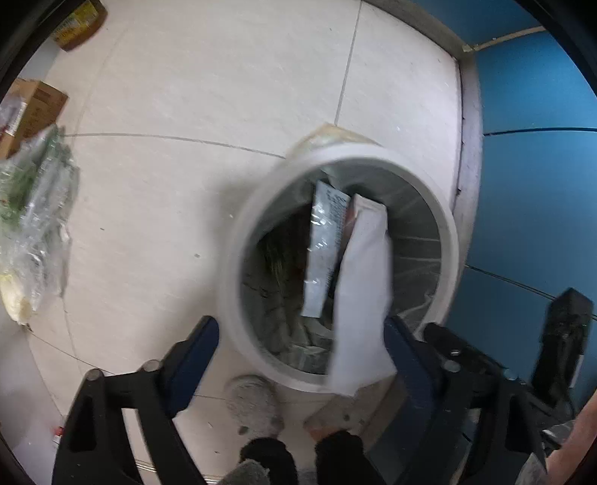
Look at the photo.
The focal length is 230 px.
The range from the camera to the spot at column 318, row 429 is 501 mm.
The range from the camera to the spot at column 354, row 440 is 424 mm.
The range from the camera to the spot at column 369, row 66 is 418 mm.
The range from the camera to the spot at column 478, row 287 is 382 mm.
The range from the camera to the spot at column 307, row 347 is 237 mm.
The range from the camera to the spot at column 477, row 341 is 345 mm.
